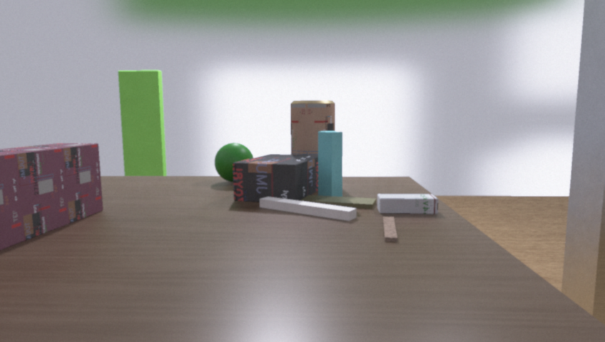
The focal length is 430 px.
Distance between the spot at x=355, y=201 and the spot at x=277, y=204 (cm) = 9
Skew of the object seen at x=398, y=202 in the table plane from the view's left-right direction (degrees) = 4
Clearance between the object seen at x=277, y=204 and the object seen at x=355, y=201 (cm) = 2
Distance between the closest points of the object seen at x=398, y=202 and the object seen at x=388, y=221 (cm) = 3
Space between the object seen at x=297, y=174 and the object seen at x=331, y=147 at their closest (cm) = 1
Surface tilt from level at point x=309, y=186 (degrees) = 90
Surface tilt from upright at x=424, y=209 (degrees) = 0
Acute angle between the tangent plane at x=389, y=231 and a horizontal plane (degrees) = 0
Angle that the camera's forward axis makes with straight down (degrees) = 82
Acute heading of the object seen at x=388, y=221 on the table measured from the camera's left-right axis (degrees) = 80
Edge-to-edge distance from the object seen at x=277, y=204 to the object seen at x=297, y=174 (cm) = 1
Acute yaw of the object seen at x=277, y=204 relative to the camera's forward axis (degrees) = 56
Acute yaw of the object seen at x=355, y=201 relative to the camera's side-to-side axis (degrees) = 17
